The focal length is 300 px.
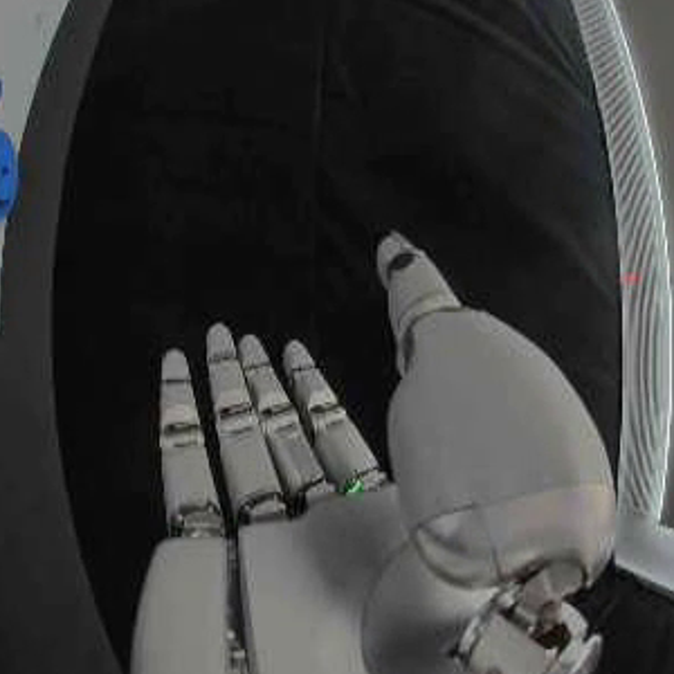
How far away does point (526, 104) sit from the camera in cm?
68.0

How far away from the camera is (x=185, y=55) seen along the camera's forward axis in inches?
19.89

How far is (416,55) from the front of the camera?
0.612 metres

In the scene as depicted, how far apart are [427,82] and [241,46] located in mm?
445

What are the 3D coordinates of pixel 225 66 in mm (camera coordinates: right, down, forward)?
(-254, -446, 527)

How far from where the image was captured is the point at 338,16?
575mm

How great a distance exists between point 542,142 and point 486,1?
44.3 centimetres

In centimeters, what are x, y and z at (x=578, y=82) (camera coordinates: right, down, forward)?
(89.9, -79.3, 74.8)

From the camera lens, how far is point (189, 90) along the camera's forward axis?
0.510 m

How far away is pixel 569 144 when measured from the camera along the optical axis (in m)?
0.720

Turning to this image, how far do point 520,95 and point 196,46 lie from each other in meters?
0.875

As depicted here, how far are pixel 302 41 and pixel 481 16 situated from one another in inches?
23.36

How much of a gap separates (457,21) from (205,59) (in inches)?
27.02

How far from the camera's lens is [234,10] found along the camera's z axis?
1.718ft

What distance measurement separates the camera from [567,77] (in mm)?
732

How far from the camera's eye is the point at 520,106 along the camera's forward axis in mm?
674

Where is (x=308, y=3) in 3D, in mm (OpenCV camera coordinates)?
(-98, -637, 561)
